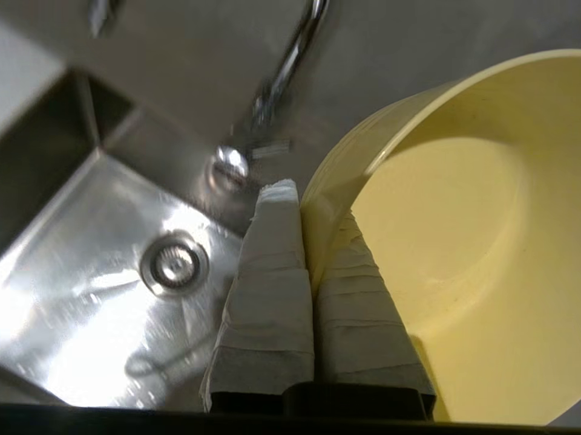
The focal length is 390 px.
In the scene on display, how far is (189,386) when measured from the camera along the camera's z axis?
631 millimetres

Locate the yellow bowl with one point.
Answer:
[479,241]

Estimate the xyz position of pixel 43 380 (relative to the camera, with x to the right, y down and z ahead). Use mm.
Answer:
(-377, 250, 564)

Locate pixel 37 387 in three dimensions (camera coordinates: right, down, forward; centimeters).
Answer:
(-38.2, 25.7, 55.7)

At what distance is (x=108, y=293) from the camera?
637 millimetres

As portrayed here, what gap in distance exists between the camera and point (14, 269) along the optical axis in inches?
23.58

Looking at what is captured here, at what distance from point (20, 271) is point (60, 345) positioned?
0.453 feet

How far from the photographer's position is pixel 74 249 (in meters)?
0.639

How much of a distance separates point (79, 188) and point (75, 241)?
10.0 cm

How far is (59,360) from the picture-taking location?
0.581 m

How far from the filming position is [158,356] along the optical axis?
0.631m

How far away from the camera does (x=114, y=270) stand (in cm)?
65.2

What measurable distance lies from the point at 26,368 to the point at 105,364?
112 millimetres

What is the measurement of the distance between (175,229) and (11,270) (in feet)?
0.889

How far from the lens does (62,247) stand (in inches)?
24.99
